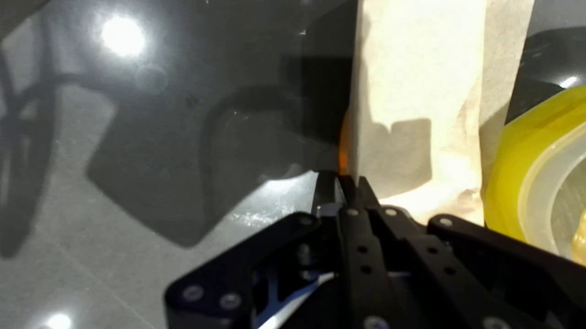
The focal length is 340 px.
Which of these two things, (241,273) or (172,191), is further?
(172,191)

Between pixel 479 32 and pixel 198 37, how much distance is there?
14.5cm

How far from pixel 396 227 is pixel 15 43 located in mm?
203

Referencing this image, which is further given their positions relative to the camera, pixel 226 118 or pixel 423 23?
pixel 226 118

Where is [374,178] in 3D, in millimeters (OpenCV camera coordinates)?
(43, 7, 182)

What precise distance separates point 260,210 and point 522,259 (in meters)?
0.143

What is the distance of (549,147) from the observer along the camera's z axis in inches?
6.39

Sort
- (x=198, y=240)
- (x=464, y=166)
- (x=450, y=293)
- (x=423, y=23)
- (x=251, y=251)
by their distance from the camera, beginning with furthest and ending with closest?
(x=198, y=240) > (x=464, y=166) > (x=423, y=23) > (x=251, y=251) > (x=450, y=293)

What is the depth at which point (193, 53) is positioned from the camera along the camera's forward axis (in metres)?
0.183

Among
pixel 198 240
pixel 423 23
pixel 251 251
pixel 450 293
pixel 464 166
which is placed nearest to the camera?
pixel 450 293

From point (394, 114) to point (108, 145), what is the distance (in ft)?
0.519

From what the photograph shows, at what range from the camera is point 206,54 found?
18.4 centimetres

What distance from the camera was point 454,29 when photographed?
6.60 inches

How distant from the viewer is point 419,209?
189 millimetres

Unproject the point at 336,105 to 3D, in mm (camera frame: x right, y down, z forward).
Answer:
(26, -36, 201)

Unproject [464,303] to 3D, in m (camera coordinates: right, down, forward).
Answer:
(0.038, 0.031, 0.075)

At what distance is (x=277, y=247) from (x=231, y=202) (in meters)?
0.110

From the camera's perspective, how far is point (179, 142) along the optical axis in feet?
0.637

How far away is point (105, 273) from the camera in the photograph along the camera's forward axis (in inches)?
8.24

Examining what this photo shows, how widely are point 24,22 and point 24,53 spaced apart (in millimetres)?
15

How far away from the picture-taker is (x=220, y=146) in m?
0.198

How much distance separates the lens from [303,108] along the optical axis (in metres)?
0.199

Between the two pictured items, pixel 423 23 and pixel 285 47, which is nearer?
pixel 423 23
